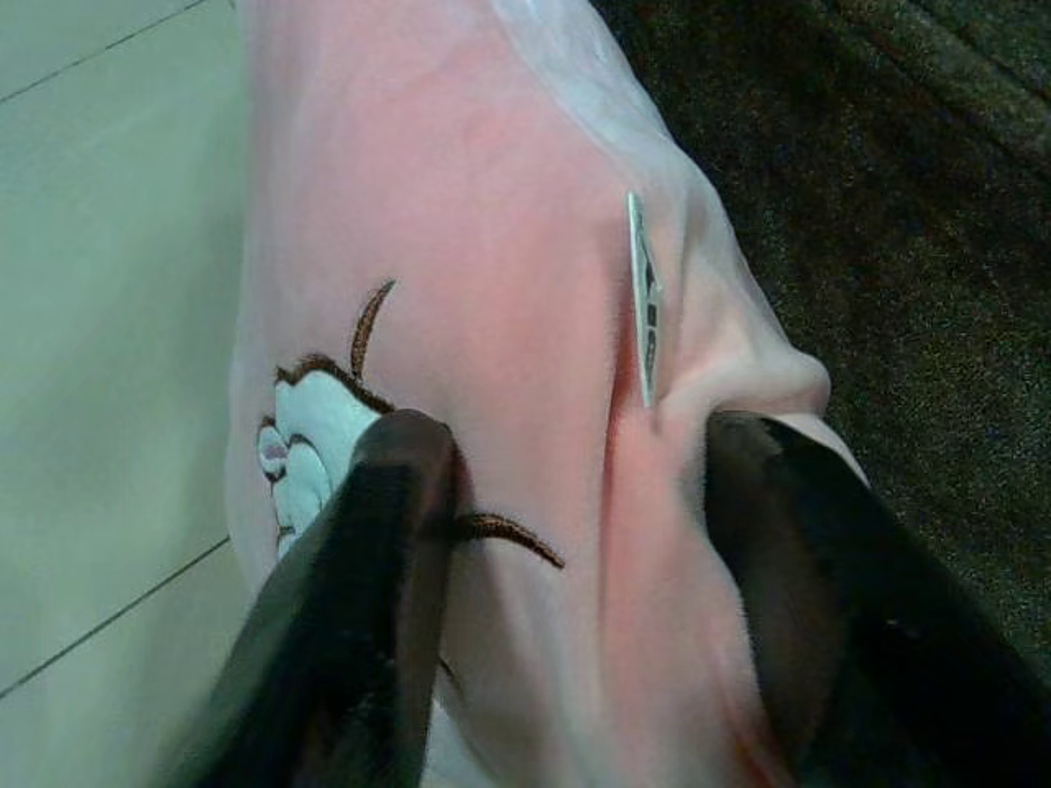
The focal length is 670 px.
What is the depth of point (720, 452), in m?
0.085
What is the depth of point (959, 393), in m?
0.121
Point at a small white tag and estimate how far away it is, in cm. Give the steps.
Pixel: (644, 274)
Endpoints: (641, 203), (655, 385)
Size in pixels = √((655 - 641)² + (385 - 203)²) = 183 px
Real size ≈ 2.7 cm
Distance = focal length × real size / size in pixels = 670 × 2.7 / 183 = 9.9 cm
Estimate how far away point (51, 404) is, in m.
0.480
